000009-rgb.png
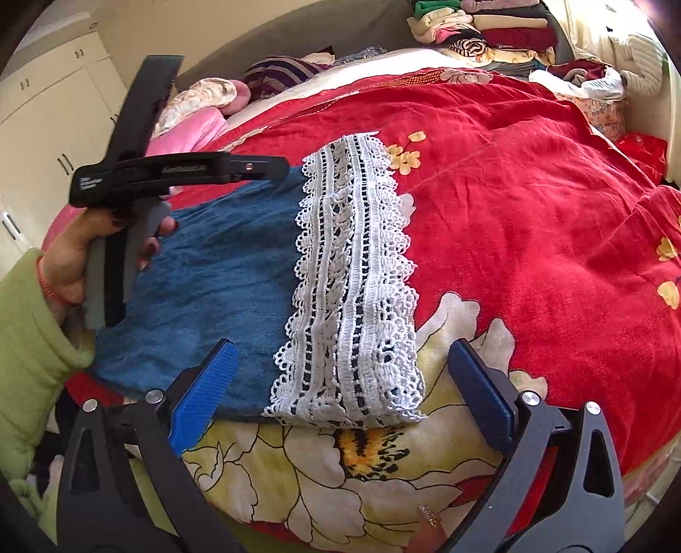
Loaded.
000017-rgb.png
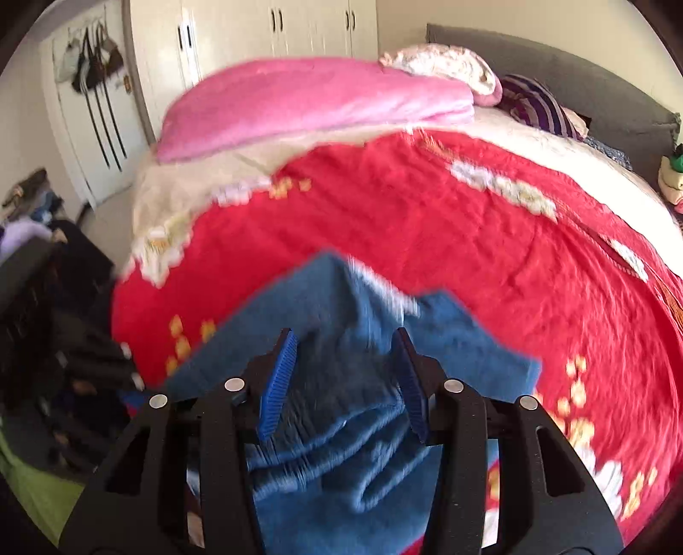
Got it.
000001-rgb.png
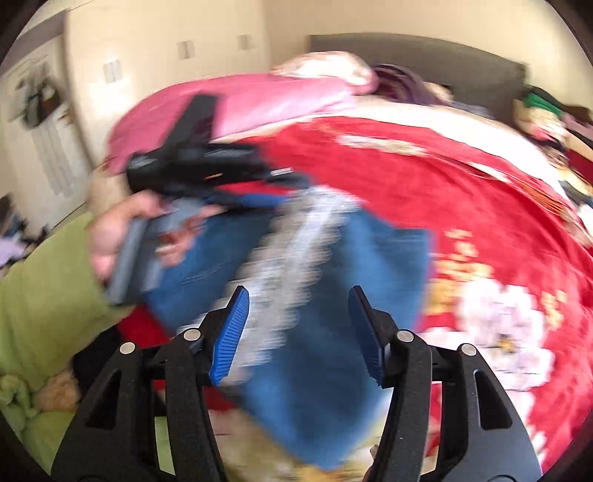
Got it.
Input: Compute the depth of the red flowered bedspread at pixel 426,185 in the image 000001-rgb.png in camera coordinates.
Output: Roughly 32.3cm from the viewpoint.
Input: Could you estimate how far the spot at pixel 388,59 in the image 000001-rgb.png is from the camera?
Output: It's roughly 144.5cm from the lens.
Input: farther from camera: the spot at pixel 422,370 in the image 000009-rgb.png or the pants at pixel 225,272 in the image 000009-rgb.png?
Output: The pants at pixel 225,272 in the image 000009-rgb.png is more distant.
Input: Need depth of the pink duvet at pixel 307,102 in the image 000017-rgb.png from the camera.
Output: Depth: 57.8cm.
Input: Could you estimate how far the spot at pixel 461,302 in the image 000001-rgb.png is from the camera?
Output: Roughly 16.5cm from the viewpoint.
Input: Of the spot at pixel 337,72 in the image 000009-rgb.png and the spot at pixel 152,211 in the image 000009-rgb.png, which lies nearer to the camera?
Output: Going with the spot at pixel 152,211 in the image 000009-rgb.png.
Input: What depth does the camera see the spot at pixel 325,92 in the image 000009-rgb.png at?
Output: 57.9cm, roughly.
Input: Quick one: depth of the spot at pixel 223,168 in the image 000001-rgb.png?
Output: Maybe 16.6cm.
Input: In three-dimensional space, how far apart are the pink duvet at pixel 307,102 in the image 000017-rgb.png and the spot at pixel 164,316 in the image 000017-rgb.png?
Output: Looks like 61.0cm.
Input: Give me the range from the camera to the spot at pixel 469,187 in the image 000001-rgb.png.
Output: The depth is 31.3cm.
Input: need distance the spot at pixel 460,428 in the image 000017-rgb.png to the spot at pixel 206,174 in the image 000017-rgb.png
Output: About 57.0cm apart.
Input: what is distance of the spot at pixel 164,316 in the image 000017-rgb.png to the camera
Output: About 22.4cm.
